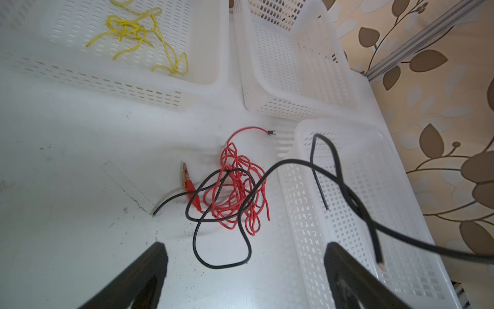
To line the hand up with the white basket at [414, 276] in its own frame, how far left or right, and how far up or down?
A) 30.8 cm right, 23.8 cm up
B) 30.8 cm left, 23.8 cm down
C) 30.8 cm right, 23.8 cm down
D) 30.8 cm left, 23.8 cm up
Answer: C
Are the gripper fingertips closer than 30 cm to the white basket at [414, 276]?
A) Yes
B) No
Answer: B
